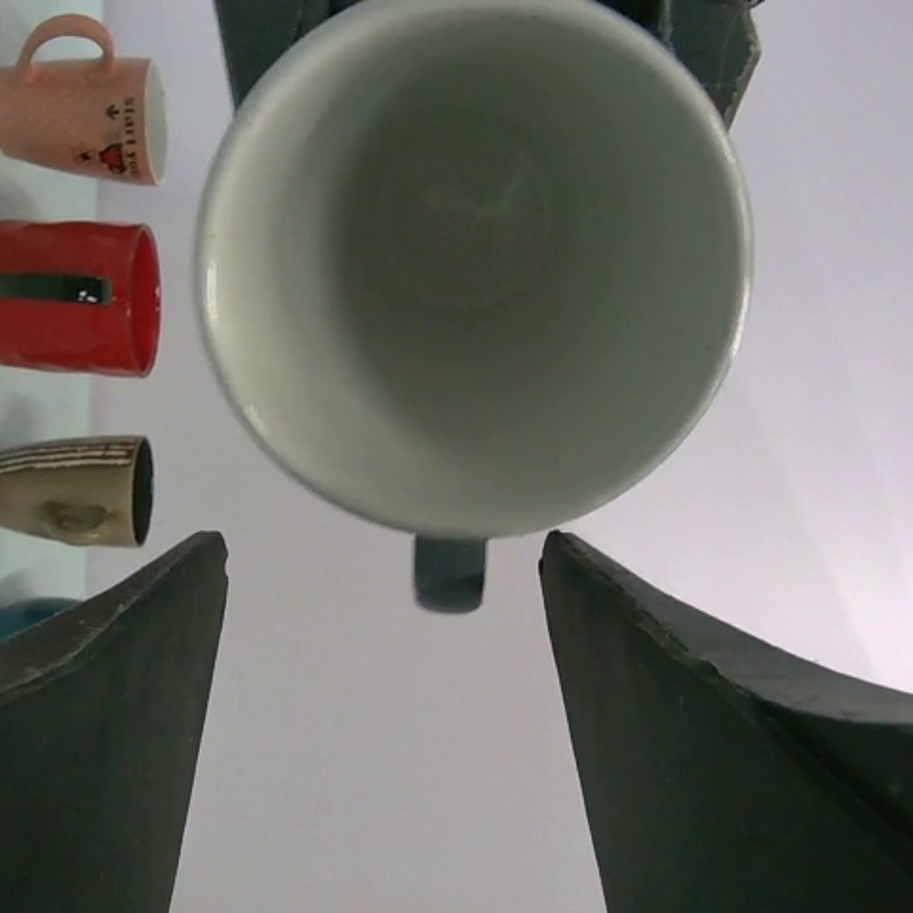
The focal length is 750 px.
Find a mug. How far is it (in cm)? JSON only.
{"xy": [474, 223], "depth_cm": 13.7}
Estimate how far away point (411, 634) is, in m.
0.660
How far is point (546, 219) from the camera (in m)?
0.131
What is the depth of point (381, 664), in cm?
65.9
